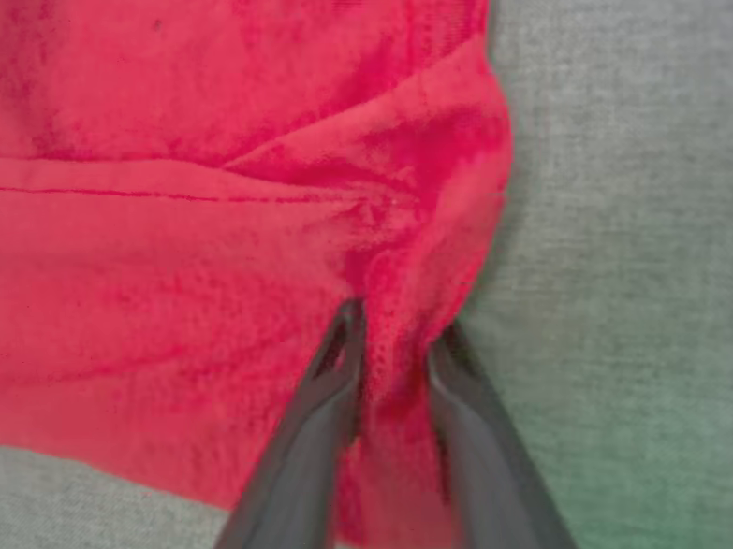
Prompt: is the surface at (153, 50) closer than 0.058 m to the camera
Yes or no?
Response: No

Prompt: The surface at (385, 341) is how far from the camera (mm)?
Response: Approximately 90 mm

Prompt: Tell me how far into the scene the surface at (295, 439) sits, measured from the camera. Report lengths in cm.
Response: Approximately 6.9 cm

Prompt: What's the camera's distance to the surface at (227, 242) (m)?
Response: Approximately 0.104 m

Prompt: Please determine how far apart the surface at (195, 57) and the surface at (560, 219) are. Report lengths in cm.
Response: Approximately 8.9 cm

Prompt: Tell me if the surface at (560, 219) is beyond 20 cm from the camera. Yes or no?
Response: No

